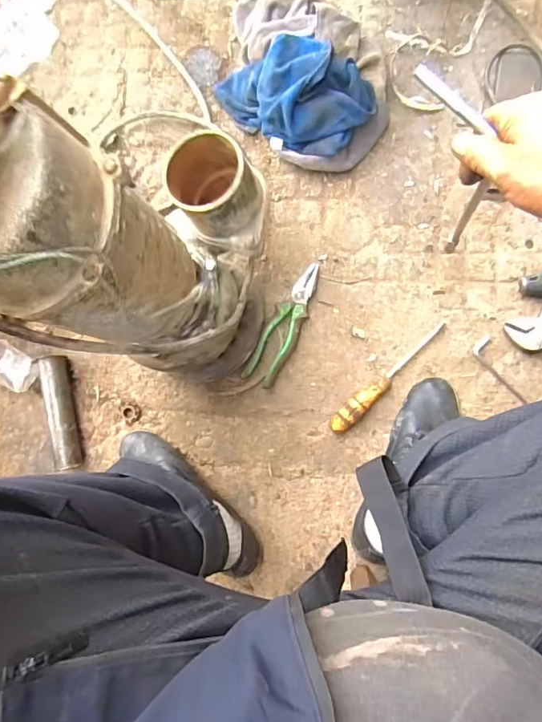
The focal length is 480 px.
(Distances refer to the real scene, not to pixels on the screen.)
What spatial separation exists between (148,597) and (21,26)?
0.910m

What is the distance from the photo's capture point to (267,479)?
2.369 feet

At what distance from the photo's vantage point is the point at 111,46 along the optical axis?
0.791 metres

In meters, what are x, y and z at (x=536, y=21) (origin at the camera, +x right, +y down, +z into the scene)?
(0.383, -0.489, 0.698)

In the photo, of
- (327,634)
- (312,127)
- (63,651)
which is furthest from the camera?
(312,127)

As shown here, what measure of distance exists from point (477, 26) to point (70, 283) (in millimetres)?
719

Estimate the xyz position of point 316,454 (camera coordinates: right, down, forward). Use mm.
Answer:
(67, 138, 717)

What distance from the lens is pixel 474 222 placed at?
70.4 cm

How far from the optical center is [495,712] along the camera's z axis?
0.219m

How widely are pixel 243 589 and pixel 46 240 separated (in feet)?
1.884

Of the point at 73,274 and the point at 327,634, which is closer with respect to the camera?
the point at 327,634

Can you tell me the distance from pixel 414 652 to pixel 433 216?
1.996 feet

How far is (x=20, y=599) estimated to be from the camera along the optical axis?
1.074ft

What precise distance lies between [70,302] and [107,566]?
0.209 meters

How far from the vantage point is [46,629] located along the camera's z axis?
33.1 cm

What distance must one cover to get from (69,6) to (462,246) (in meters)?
0.745

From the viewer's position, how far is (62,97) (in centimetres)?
79.6

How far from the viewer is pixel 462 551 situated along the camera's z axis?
39.5 centimetres

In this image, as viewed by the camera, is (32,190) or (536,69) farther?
(536,69)

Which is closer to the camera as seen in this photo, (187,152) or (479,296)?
(187,152)

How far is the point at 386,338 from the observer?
0.714 m

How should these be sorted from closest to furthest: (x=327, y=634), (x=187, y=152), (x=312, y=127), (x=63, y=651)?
1. (x=327, y=634)
2. (x=63, y=651)
3. (x=187, y=152)
4. (x=312, y=127)

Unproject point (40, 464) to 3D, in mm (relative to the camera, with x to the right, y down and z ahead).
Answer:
(-367, 164, 772)
